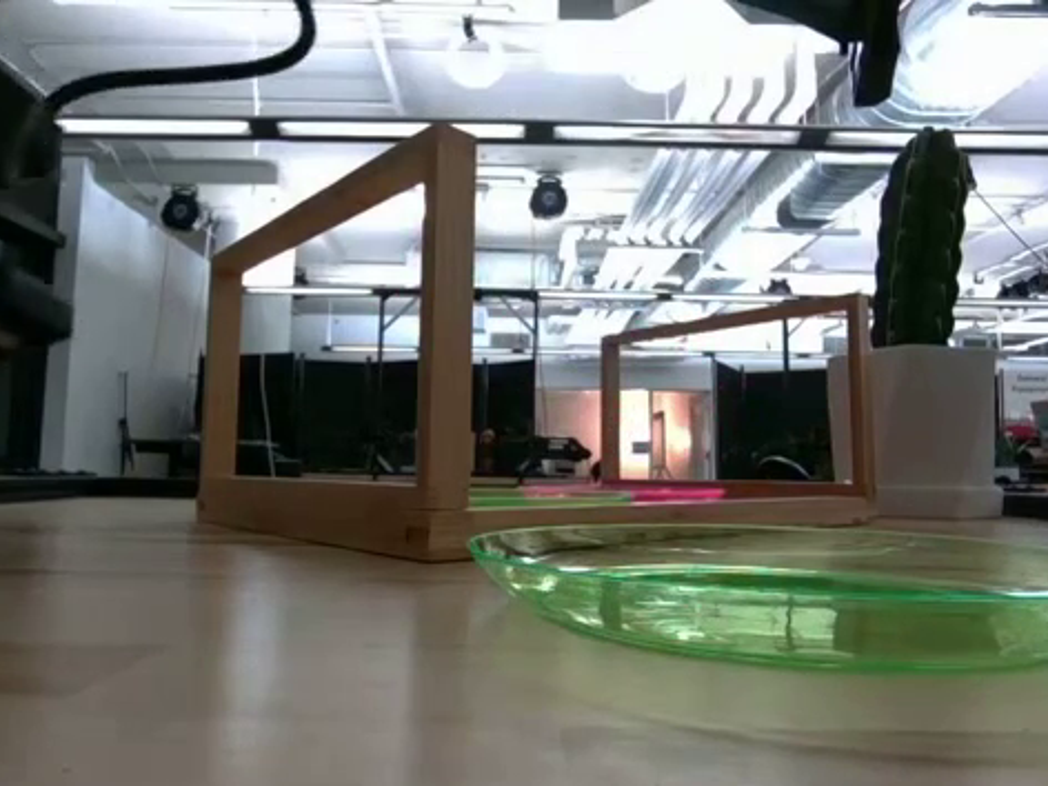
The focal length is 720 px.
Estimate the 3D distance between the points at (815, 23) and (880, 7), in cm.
3.9
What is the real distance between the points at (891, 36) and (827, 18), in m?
0.042
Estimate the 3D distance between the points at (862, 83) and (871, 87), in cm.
0.6
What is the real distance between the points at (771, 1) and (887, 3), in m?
0.064
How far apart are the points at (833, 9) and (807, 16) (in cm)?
1.5
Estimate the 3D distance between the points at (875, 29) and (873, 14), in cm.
0.9
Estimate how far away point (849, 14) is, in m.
0.398
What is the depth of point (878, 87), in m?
0.424
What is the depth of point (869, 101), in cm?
43.1
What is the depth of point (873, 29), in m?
0.423
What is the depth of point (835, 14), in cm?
40.2
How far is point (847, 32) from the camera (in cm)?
40.5
